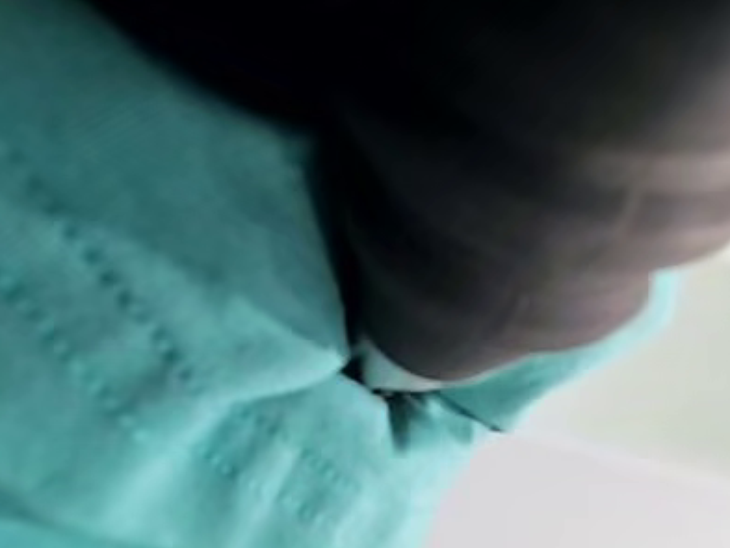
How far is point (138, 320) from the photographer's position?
6.0cm

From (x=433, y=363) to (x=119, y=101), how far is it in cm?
5.3

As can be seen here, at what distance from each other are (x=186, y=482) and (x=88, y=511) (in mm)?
12

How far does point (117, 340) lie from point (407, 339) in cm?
3.9

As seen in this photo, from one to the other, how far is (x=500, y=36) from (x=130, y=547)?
7.6cm

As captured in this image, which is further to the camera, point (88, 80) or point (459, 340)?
point (459, 340)

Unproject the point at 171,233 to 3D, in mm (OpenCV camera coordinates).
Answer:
(-22, -5, 62)

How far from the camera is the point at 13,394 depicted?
0.057 meters

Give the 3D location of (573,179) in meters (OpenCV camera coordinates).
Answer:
(0.023, -0.010, 0.066)

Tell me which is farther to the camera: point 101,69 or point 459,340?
point 459,340

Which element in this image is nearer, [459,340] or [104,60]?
[104,60]

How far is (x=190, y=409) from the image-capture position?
0.064m

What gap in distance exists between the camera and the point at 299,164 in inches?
2.69

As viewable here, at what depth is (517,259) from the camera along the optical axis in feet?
0.238

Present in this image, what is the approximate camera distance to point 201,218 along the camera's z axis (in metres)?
0.064

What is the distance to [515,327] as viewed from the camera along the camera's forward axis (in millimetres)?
79

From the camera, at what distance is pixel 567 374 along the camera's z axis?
0.105 m

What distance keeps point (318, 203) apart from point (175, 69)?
2.2 centimetres

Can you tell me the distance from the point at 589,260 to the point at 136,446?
6.0 cm

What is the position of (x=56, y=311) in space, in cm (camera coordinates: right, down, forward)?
(-3.3, 0.4, 5.7)

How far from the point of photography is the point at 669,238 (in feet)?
0.243
